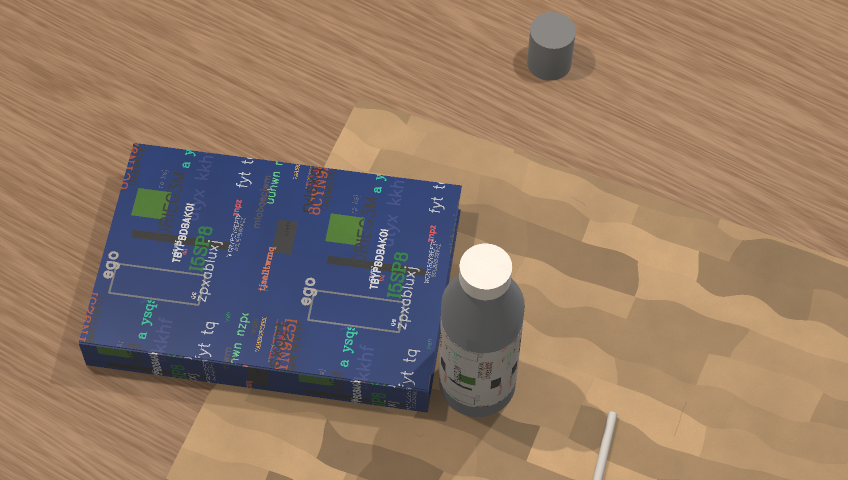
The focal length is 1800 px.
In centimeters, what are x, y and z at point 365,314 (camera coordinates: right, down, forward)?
(-3.7, 4.7, 114.5)

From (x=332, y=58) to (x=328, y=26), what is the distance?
29 mm

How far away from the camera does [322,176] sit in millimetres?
1197

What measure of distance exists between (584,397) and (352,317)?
157 mm

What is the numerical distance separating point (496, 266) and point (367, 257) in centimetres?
16.0

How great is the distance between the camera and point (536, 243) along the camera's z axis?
3.966 ft

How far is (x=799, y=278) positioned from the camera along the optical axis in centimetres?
119.7

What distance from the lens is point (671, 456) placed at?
1.13 meters

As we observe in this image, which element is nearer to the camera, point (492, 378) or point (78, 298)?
point (492, 378)

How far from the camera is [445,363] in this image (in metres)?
1.11

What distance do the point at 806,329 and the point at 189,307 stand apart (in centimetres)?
40.1

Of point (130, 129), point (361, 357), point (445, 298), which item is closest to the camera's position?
point (445, 298)

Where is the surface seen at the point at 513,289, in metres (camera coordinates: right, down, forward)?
(0.052, 0.029, 1.049)

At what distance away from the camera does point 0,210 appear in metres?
1.22

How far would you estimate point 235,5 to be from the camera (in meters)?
1.31

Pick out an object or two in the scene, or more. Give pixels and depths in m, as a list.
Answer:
- bottle (480,333): 1.050 m

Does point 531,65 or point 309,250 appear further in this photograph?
point 531,65

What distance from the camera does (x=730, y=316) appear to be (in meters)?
1.18
